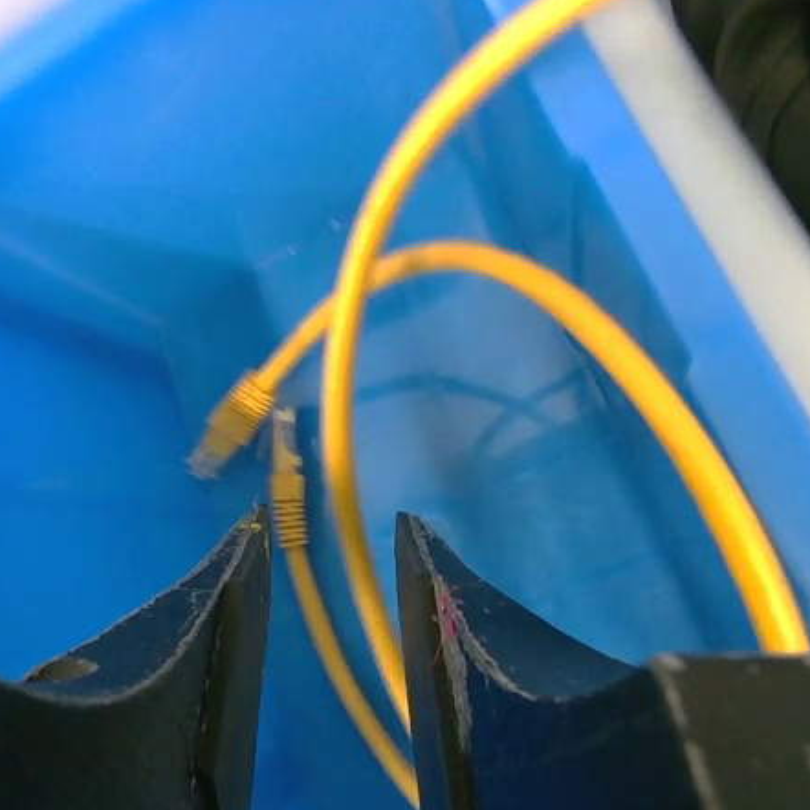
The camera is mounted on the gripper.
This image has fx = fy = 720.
Query: Say whether the blue bin at (46, 264) is less than 10 in from the pincer tips. Write 1 for yes and 0 for no.
Result: 1
